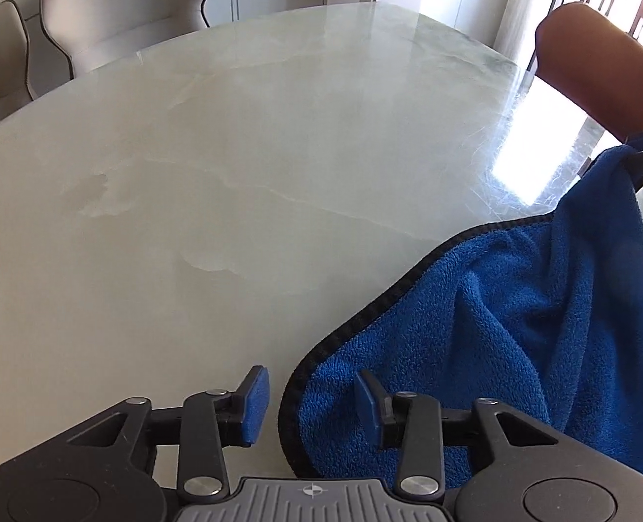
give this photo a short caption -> gripper beside a blue cloth
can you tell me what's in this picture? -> a black gripper with blue-padded fingers is over a shiny, pale marble-look table with a blue, black-edged cloth on it and chairs around it.
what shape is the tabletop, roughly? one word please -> round
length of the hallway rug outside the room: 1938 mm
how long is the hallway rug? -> the hallway rug is 1938 mm long.
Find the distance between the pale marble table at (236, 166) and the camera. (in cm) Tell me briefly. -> Seen from the camera, the pale marble table at (236, 166) lies at a depth of 23.8cm.
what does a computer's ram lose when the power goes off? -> the data stored in it
